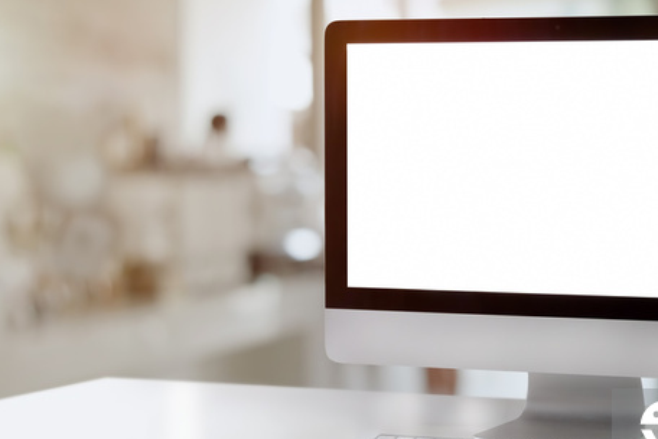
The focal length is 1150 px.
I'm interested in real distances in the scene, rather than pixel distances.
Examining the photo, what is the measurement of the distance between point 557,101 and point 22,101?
9.27 feet

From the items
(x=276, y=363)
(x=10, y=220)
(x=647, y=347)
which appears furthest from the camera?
(x=276, y=363)

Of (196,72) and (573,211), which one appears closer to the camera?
(573,211)

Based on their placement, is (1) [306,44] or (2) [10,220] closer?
(2) [10,220]

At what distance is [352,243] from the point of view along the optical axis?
127cm

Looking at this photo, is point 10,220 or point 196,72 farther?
point 196,72

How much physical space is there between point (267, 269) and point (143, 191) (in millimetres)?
617

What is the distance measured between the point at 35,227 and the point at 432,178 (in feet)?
8.73

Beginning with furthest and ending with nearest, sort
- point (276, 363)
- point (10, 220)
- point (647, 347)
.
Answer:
point (276, 363) > point (10, 220) > point (647, 347)

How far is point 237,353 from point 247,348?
0.07 metres

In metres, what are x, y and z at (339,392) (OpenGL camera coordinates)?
(0.01, -0.23, -1.51)

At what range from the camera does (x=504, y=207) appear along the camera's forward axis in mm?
1211

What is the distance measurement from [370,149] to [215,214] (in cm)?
314

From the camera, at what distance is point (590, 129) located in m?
1.19

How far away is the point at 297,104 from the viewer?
4.51 meters

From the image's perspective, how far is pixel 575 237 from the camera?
3.90ft

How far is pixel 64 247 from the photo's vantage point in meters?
3.80

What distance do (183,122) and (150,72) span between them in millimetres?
221

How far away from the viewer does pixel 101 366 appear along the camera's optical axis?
3542 mm

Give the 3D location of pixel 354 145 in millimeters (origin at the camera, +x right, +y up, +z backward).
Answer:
(28, 82, -1271)

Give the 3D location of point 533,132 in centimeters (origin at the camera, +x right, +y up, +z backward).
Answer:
(22, 9, -120)

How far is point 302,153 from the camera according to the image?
14.8 feet

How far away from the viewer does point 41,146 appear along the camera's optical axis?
12.4 feet
